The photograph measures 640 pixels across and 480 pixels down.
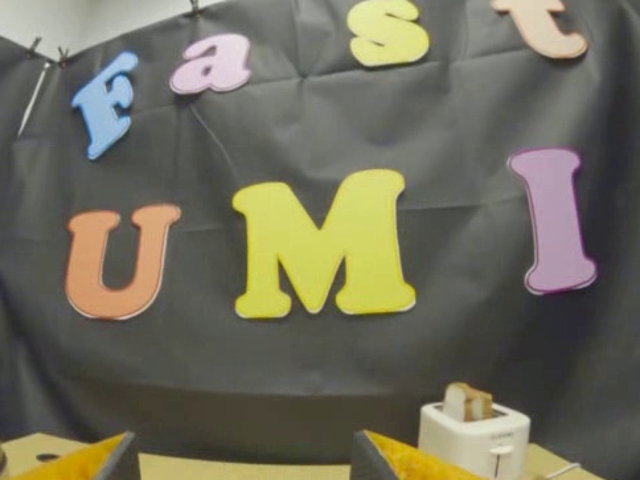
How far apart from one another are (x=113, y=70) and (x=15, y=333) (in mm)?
1003

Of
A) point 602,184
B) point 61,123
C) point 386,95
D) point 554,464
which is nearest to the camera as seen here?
point 554,464

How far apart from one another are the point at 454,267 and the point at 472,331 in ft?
0.44

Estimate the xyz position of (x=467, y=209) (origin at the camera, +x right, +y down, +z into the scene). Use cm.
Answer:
(28.7, -7.1, 81.2)

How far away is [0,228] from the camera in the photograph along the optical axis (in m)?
1.07

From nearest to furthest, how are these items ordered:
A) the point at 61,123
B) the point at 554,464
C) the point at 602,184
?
1. the point at 554,464
2. the point at 602,184
3. the point at 61,123

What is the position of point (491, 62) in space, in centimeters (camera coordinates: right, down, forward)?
(41.5, -47.1, 89.5)

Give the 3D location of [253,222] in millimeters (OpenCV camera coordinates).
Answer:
(-138, -43, 913)

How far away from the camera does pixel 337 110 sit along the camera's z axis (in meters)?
0.96

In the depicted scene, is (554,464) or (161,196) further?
(161,196)

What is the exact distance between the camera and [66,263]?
1.02 meters

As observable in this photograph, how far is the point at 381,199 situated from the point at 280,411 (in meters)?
0.51

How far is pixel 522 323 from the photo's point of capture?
74.2 centimetres

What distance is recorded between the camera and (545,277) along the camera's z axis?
743 millimetres

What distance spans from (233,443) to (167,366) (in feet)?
0.77

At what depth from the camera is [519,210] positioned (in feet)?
2.58

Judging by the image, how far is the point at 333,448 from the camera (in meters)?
0.76

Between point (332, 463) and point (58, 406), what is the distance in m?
0.72

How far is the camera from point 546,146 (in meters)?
0.81

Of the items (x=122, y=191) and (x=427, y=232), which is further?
(x=122, y=191)

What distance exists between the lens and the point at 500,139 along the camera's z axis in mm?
839

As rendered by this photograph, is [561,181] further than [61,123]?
No

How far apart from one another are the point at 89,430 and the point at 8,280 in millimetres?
530
